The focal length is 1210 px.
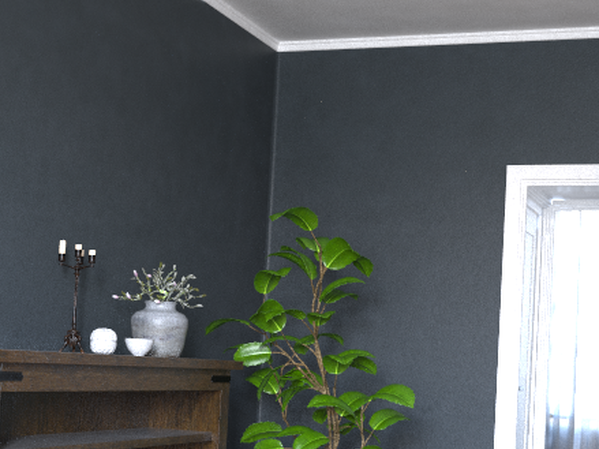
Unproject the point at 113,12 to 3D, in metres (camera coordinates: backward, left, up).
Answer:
(-5.29, 0.80, 0.90)

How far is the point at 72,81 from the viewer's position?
4.98 metres

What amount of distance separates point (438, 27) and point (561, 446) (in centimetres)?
533

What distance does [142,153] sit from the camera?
18.1ft

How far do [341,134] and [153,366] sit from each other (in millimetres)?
2567

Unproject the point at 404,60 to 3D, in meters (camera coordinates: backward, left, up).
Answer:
(-6.75, -0.58, 0.90)

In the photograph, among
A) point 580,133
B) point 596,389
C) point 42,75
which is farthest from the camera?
point 596,389

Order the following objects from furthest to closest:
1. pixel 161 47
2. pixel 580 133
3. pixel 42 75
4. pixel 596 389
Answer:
pixel 596 389
pixel 580 133
pixel 161 47
pixel 42 75

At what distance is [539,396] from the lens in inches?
282

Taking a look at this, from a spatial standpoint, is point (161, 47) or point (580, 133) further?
point (580, 133)

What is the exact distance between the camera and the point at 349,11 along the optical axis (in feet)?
20.8

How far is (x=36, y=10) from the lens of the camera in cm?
473

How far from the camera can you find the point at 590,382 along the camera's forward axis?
34.6 ft

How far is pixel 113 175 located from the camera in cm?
528

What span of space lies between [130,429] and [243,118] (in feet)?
6.61

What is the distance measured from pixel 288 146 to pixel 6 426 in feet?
9.65

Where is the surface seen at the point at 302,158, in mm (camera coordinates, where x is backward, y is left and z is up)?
(-6892, -16, 367)

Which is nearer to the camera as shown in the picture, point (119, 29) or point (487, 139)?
point (119, 29)

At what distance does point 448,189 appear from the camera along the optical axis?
6.57 metres

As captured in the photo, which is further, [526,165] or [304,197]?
[304,197]

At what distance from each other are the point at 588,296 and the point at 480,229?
4.51m

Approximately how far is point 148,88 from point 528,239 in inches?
100

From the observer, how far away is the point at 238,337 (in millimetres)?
6533
